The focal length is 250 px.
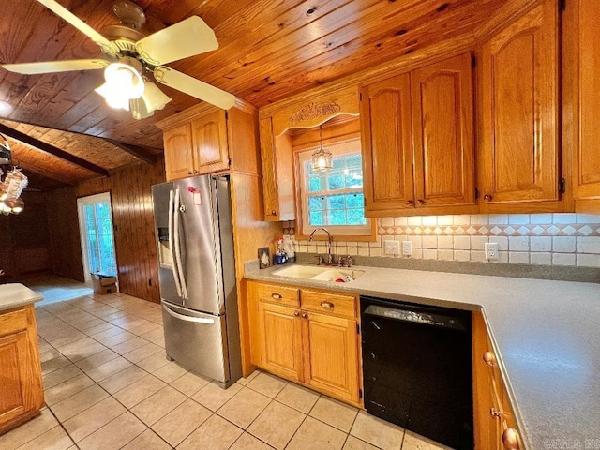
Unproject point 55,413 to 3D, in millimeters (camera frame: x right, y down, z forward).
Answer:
(-1812, 1402, 1833)

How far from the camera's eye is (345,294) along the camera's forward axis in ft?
5.50

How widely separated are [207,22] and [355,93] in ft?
3.39

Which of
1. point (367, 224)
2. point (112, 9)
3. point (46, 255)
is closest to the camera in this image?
point (112, 9)

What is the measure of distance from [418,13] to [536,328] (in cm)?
154

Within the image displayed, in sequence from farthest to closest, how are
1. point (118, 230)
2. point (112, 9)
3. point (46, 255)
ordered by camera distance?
point (46, 255), point (118, 230), point (112, 9)

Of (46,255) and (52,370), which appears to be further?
(46,255)

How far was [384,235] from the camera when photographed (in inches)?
82.6

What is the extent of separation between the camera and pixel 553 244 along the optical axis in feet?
4.92

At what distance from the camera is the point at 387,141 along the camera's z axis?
67.3 inches

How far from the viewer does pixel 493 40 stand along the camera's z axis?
131 cm

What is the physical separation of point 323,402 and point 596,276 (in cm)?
188

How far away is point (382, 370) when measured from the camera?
156 centimetres

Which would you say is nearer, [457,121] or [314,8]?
[314,8]

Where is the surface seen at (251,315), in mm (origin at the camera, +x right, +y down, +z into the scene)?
(-430, 805, 2197)

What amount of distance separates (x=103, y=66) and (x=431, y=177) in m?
1.84

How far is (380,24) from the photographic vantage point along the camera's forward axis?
1.33 meters

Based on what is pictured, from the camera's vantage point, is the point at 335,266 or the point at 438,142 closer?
the point at 438,142

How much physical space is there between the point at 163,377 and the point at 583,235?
3.24 meters

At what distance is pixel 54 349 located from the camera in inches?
111

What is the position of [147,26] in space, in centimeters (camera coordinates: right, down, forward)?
(-78, -101, 126)

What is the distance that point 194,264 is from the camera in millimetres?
2074

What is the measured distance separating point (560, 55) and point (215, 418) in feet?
9.27
